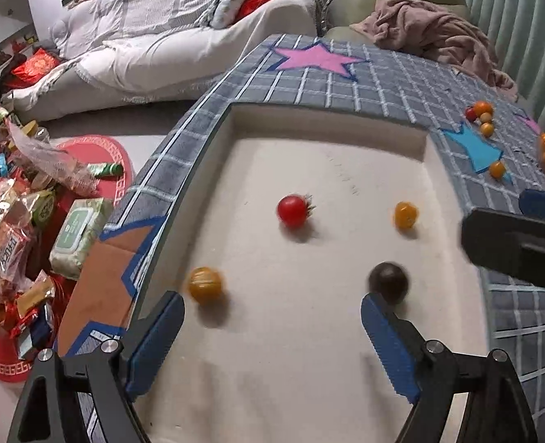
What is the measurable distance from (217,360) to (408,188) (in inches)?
8.09

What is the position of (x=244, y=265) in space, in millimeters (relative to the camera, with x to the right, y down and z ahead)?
(-18, 29, 166)

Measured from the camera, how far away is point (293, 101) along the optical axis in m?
0.295

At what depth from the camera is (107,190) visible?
0.481 metres

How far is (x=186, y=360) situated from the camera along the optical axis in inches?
5.08

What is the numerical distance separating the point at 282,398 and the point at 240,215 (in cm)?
13.0

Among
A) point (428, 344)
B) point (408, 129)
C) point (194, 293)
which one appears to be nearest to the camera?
point (428, 344)

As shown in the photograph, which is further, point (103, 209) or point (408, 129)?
point (103, 209)

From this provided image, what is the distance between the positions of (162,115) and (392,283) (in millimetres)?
1451

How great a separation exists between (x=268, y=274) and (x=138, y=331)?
0.097 meters

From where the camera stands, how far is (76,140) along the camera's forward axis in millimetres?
631

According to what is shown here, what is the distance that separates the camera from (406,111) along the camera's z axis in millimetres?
292

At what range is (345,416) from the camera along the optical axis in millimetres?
108

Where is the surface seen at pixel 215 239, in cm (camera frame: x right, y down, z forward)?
(-4.1, 1.3, 17.8)

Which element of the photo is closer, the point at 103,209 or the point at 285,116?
the point at 285,116

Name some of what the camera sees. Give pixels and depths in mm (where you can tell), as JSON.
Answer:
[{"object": "pink blanket", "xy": [432, 32]}, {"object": "red tomato", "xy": [292, 209], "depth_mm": 168}, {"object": "sofa", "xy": [172, 40], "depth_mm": 874}, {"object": "dark tomato", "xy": [388, 281], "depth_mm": 133}, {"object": "cream tray", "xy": [309, 396], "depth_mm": 117}]

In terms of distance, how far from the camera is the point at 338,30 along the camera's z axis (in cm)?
74.0

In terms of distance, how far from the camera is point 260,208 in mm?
193
